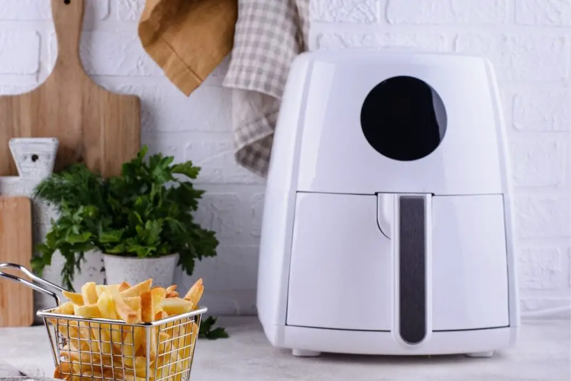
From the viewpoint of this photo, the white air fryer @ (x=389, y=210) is 1.1 metres away.
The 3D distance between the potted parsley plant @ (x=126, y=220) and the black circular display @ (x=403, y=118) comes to 0.4 metres.
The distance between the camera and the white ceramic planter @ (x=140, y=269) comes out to 1.2 metres.
